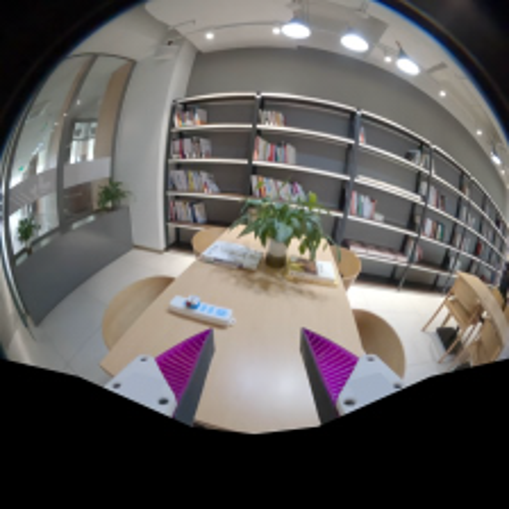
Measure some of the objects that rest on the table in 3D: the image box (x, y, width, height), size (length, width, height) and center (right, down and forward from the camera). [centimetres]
1. white power strip: [170, 295, 66, 32], [20.2, 5.1, 3.6], [-15.6, 17.6, 56.3] cm

